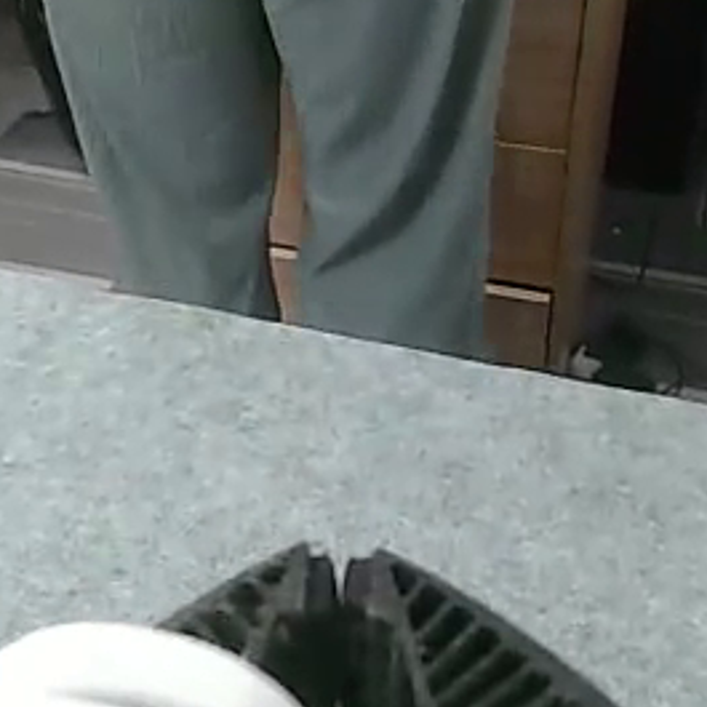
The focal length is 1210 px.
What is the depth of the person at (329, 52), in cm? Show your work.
Physical size ≈ 33.0 cm
Endpoints: (57, 52), (505, 52)
Size in pixels = 505 − 57 = 448 px
Depth = focal length × physical size / size in pixels = 1210 × 33.0 / 448 = 89.1 cm
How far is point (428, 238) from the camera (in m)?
0.94
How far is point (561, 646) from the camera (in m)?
0.46
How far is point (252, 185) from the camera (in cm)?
98.4
